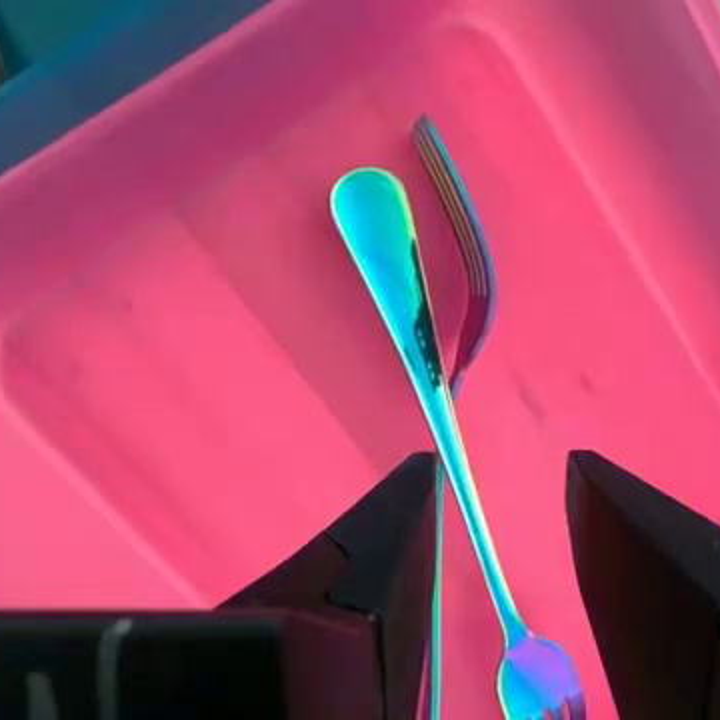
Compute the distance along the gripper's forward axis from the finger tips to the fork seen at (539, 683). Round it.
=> 6 cm
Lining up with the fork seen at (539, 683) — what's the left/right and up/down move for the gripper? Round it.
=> right: 2 cm, down: 11 cm
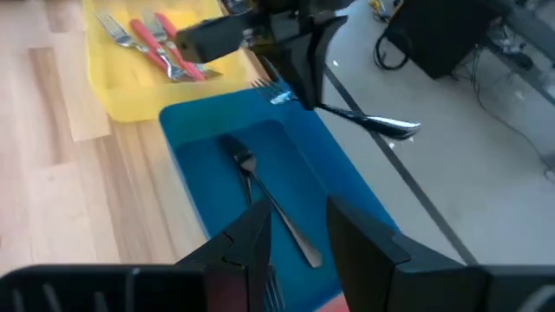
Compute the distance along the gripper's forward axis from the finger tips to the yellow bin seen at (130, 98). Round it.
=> 23 cm
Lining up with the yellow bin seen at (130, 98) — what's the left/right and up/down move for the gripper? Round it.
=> left: 18 cm, up: 1 cm
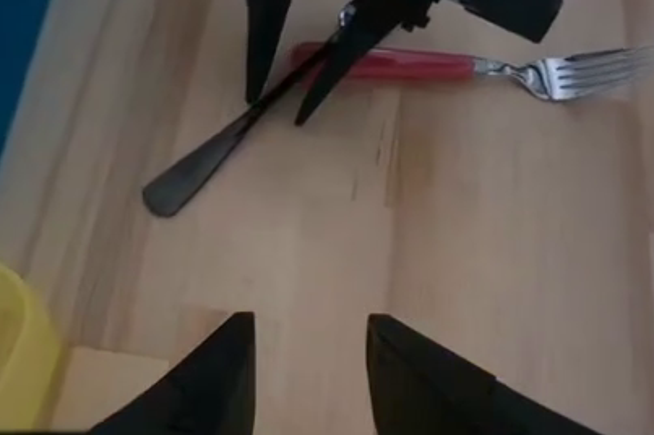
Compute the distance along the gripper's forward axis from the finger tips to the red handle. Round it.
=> 20 cm
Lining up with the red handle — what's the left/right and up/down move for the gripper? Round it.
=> right: 5 cm, up: 5 cm
